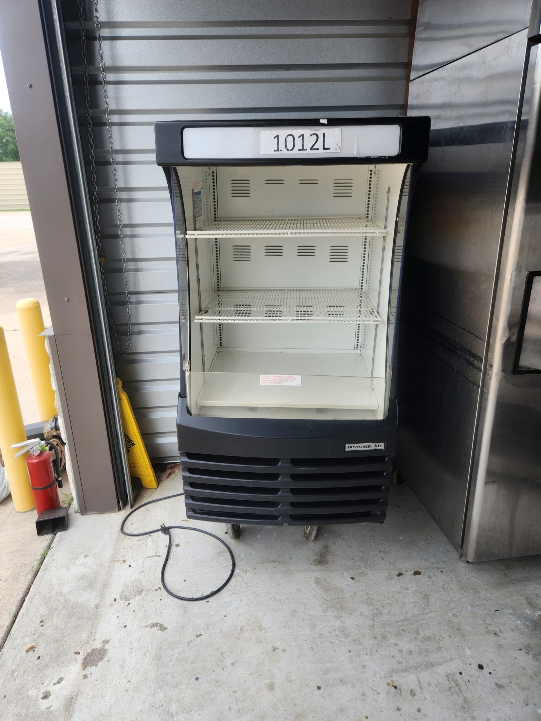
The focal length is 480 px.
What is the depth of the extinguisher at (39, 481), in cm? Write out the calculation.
Edge pixels: (31, 439), (57, 508)
Real size ≈ 32.8 cm
Size in the image = √((57 - 31)² + (508 - 439)²) = 74 px
Depth = focal length × real size / size in the image = 480 × 32.8 / 74 = 212.8 cm
